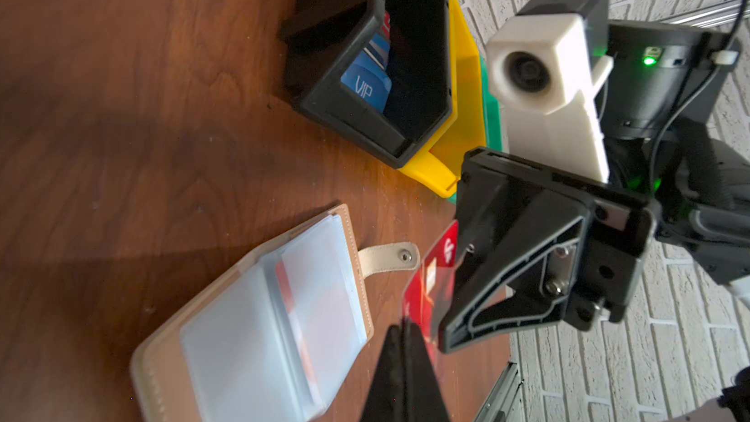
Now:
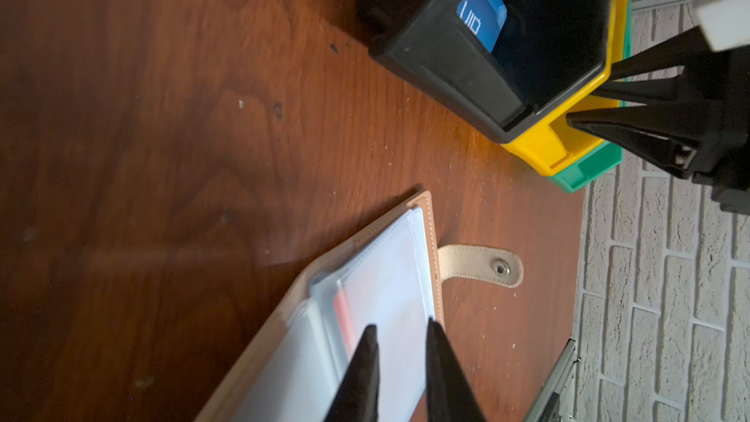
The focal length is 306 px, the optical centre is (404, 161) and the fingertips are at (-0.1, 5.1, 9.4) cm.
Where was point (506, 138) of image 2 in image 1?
[399, 163]
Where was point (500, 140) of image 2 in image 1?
[395, 165]
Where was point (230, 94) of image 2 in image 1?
[204, 134]
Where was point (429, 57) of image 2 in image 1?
[329, 107]
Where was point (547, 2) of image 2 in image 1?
[416, 75]
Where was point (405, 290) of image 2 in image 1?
[330, 274]
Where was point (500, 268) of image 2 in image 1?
[404, 256]
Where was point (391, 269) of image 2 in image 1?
[319, 256]
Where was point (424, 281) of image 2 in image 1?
[346, 270]
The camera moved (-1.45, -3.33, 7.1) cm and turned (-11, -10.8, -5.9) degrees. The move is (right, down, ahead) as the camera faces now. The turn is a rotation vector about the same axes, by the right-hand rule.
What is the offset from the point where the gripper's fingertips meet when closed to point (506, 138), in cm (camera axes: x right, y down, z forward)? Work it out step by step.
Same point in image 1: (399, 163)
Lens distortion: small
Without the rotation = (399, 163) rotated by (11, 10.8, 5.9) degrees = (461, 106)
Disparity in x = 461 - 506 = -45 px
Pixels from centre = 461 - 404 = 57 px
Depth = (focal length · move right - pixels from centre · move ahead) / disparity = (306 · (-1.45) - 57 · 7.1) / (-45) = (-443.7 - 404.7) / (-45) = -848.4 / (-45) = 18.9 cm
Right of the camera = (x - centre x) · depth / focal length = (506 - 404) · 18.9 / 306 = 6.3 cm
Down from the camera = (y - centre y) · depth / focal length = (138 - 161) · 18.9 / 306 = -1.4 cm
Offset = (right, down, depth) - fingertips = (6.3, -1.4, 18.9) - (-0.1, 5.1, 9.4) = (6.4, -6.5, 9.5) cm
Between the fingers? no
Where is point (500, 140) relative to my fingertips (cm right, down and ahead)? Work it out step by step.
Same point in image 1: (395, 165)
Lens distortion: small
Without the rotation = (395, 165) rotated by (11, 10.8, 5.9) degrees = (456, 107)
Disparity in x = 456 - 500 = -44 px
Pixels from centre = 456 - 404 = 52 px
Depth = (focal length · move right - pixels from centre · move ahead) / disparity = (306 · (-1.45) - 52 · 7.1) / (-44) = (-443.7 - 369.2) / (-44) = -812.9 / (-44) = 18.5 cm
Right of the camera = (x - centre x) · depth / focal length = (500 - 404) · 18.5 / 306 = 5.8 cm
Down from the camera = (y - centre y) · depth / focal length = (140 - 161) · 18.5 / 306 = -1.3 cm
Offset = (right, down, depth) - fingertips = (5.8, -1.3, 18.5) - (-0.1, 5.1, 9.4) = (5.9, -6.4, 9.1) cm
Between the fingers? no
